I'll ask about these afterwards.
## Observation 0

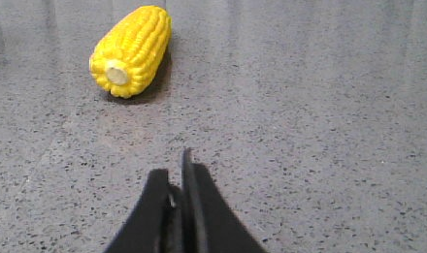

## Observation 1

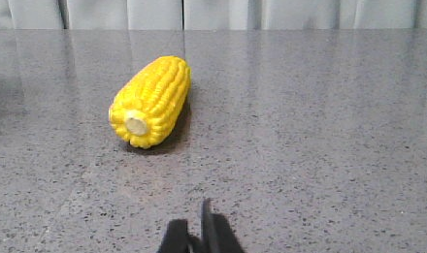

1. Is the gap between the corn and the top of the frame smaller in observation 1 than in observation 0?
no
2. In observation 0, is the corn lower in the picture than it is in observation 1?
no
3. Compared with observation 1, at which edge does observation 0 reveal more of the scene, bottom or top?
bottom
